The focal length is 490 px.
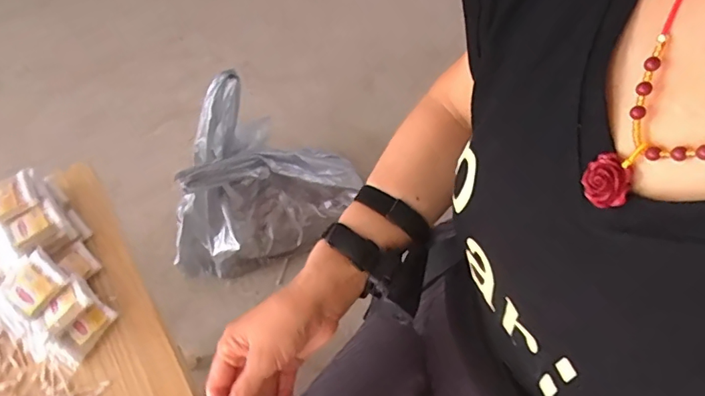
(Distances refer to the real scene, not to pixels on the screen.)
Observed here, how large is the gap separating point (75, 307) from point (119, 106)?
1.065 metres

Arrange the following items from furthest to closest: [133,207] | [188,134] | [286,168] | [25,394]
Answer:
[188,134], [133,207], [286,168], [25,394]

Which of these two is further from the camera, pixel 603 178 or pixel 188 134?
pixel 188 134

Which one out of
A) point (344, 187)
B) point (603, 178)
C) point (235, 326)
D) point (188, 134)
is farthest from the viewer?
point (188, 134)

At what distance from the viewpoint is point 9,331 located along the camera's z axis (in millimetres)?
606

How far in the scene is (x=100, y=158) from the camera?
1.395 m

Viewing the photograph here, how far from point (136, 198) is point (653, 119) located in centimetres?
140.2

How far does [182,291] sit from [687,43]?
4.629 ft

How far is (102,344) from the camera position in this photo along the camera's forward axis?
0.614 metres

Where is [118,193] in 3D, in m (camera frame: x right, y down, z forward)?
(-0.658, -0.012, 1.371)

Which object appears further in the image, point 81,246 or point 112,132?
point 112,132

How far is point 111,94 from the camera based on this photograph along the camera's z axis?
149.8 cm

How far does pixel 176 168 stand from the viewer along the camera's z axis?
1.490 metres

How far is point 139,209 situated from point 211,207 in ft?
1.286

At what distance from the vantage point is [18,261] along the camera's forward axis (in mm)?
647

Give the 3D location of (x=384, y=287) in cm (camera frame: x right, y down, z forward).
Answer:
(2.7, 7.5, 40.8)

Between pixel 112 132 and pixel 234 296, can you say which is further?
pixel 112 132

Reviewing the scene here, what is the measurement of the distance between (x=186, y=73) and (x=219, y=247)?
81.3cm

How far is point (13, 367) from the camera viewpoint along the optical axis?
619mm

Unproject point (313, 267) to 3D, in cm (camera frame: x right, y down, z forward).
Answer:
(-3.3, 5.9, 41.3)

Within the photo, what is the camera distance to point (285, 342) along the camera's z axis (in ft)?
1.311

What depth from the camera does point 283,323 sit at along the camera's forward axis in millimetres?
402

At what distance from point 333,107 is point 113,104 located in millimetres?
682
